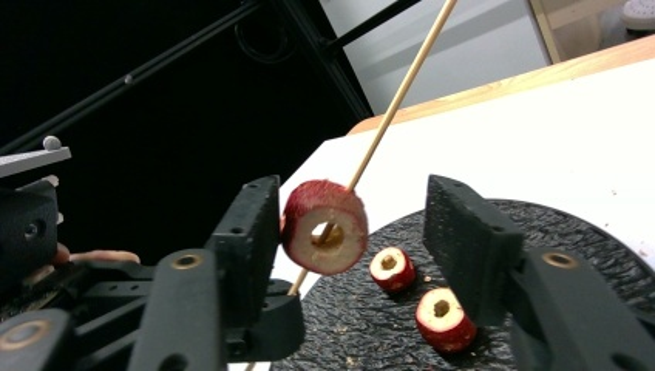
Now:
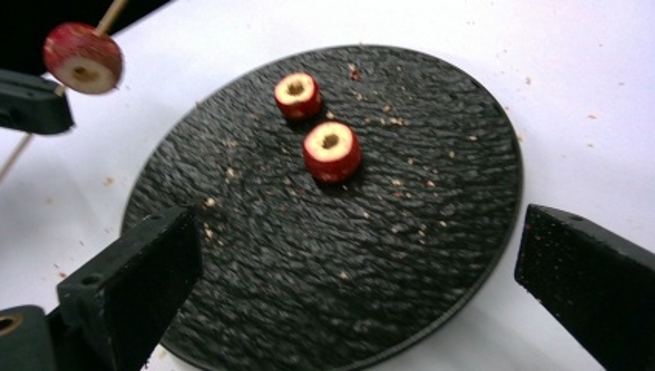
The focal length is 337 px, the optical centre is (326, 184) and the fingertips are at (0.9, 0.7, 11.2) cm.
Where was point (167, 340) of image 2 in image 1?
out of view
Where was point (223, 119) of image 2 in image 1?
[328, 307]
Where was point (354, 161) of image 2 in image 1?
[471, 324]
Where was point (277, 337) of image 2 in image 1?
out of view
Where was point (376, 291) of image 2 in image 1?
out of view
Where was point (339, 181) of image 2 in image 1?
[464, 348]
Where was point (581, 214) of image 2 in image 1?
out of view
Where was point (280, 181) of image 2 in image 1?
[402, 361]
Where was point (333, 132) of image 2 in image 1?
[441, 299]
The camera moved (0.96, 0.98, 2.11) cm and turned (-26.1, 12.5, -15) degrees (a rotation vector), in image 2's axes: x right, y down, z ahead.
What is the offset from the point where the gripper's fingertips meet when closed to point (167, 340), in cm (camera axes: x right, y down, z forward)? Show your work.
Match in image 1: out of view, so can't triangulate
Depth ≈ 13.7 cm
Right of the camera = (x - centre x) × depth / focal length = (167 - 326) × 13.7 / 337 = -6.5 cm
Down from the camera = (y - centre y) × depth / focal length = (340 - 184) × 13.7 / 337 = 6.3 cm
Offset = (right, down, depth) - fingertips = (-6.5, 6.3, 13.7) - (0.9, 0.7, 11.2) = (-7.4, 5.6, 2.5) cm
Between the fingers? no
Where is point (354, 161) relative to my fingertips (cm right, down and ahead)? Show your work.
Match in image 1: (471, 324)
Lens distortion: small
With the camera's turn undone = (471, 324) rotated by (26.1, -12.5, 15) degrees = (365, 180)
Shift in y = 180 - 161 = 19 px
Pixels from centre = 180 - 184 = -4 px
Depth = (focal length × move down - pixels from centre × move ahead) / shift = (337 × 0.98 - (-4) × 2.11) / 19 = (330.26 - (-8.44)) / 19 = 338.7 / 19 = 17.8 cm
Right of the camera = (x - centre x) × depth / focal length = (354 - 326) × 17.8 / 337 = 1.5 cm
Down from the camera = (y - centre y) × depth / focal length = (161 - 184) × 17.8 / 337 = -1.2 cm
Offset = (right, down, depth) - fingertips = (1.5, -1.2, 17.8) - (0.9, 0.7, 11.2) = (0.6, -1.9, 6.6) cm
Between the fingers? no
